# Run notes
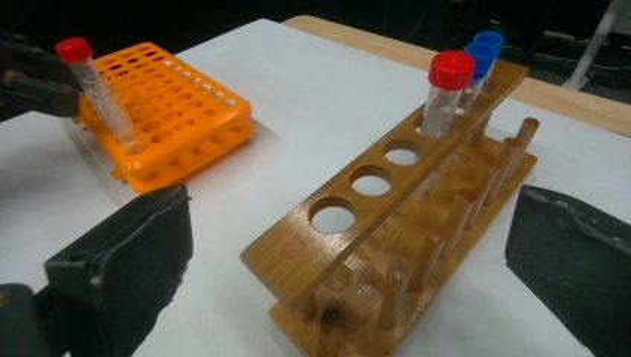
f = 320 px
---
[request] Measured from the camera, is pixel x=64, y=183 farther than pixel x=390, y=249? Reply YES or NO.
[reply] YES.
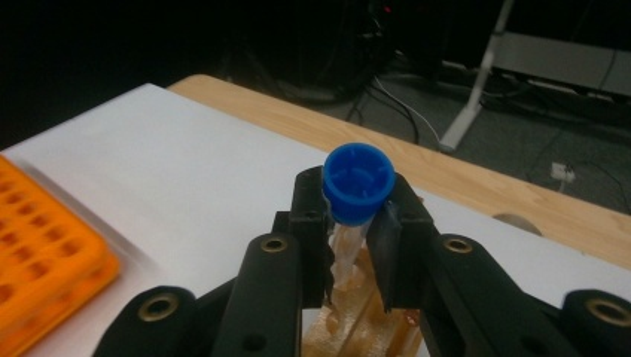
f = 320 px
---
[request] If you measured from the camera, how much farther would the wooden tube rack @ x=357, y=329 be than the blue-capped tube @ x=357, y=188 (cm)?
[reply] Approximately 12.0cm.
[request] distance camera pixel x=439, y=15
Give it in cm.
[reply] Approximately 143.4cm.
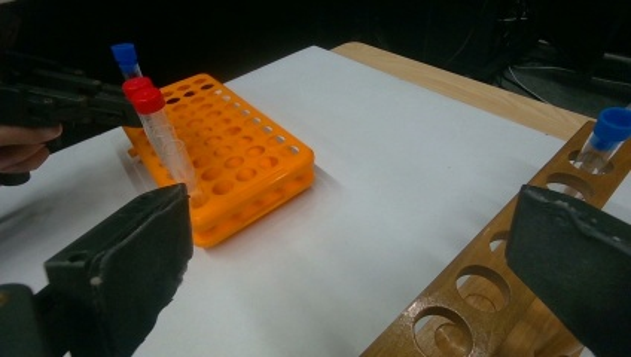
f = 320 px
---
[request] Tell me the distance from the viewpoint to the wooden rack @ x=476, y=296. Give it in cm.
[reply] Approximately 21.0cm.
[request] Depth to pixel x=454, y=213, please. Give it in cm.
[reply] Approximately 28.2cm.
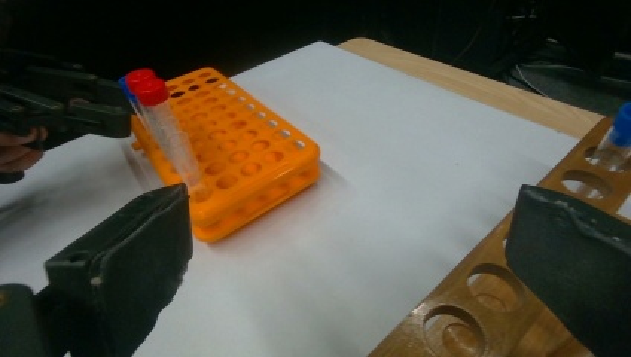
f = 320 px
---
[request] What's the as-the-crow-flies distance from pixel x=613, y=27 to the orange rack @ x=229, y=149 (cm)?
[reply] Approximately 163.7cm.
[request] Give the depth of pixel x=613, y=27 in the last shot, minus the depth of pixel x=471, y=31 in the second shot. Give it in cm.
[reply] -55.6cm.
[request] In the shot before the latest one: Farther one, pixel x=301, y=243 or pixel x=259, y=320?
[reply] Pixel x=301, y=243.
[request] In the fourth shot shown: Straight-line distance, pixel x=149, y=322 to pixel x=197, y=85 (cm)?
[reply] Approximately 37.3cm.
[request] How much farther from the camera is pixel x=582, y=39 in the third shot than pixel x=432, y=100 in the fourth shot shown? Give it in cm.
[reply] 96.4cm.
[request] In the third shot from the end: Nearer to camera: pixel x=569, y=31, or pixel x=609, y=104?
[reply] Pixel x=569, y=31.
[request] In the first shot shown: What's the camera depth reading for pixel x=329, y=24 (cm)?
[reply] Approximately 60.2cm.
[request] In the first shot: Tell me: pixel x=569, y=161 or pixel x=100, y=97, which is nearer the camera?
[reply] Pixel x=100, y=97.
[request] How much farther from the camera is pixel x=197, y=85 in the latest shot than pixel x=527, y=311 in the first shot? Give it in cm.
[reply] 19.7cm.
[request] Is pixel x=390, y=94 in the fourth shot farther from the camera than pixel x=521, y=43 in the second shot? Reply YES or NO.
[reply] NO.
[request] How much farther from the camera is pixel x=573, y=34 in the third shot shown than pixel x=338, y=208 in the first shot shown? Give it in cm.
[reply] 116.4cm.
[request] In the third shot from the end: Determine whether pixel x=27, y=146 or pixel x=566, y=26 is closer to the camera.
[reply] Pixel x=27, y=146.
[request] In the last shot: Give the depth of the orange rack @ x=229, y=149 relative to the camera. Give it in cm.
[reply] Approximately 29.2cm.
